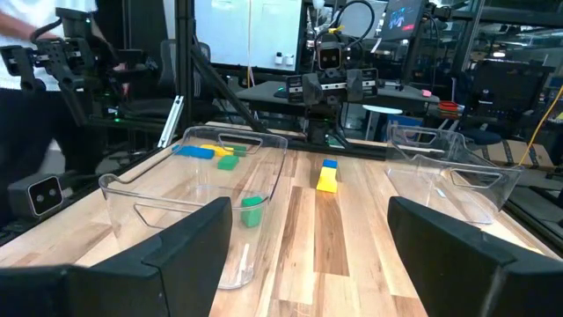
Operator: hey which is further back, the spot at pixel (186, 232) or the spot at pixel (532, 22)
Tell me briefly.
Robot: the spot at pixel (532, 22)
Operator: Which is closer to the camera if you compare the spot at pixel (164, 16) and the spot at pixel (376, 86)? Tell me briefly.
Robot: Closer: the spot at pixel (376, 86)
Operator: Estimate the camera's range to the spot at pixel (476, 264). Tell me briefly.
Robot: It's about 0.064 metres away.
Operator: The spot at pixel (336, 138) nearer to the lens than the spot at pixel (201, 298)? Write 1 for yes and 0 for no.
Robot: 0
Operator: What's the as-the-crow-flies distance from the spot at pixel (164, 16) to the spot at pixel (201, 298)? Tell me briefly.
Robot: My estimate is 2.559 metres.
